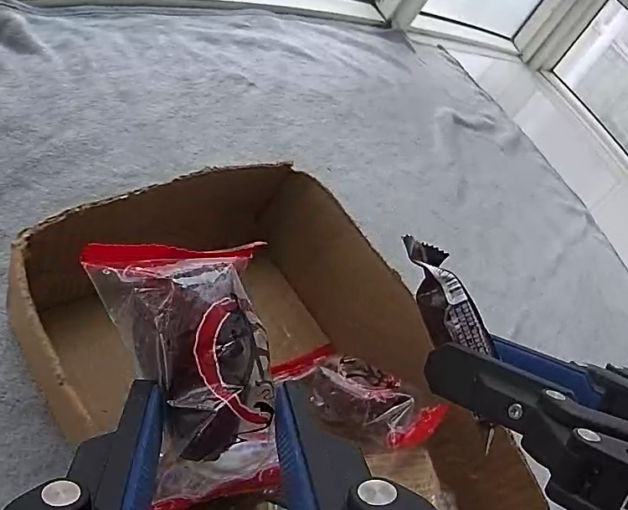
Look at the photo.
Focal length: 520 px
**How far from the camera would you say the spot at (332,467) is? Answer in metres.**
Around 0.087 m

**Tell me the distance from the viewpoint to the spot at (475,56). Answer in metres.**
Around 0.980 m

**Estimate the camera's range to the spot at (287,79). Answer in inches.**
Around 19.0 in

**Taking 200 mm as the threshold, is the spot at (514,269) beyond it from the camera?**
Yes

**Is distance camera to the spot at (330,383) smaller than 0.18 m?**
No

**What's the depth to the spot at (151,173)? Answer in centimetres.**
Around 31.5 cm

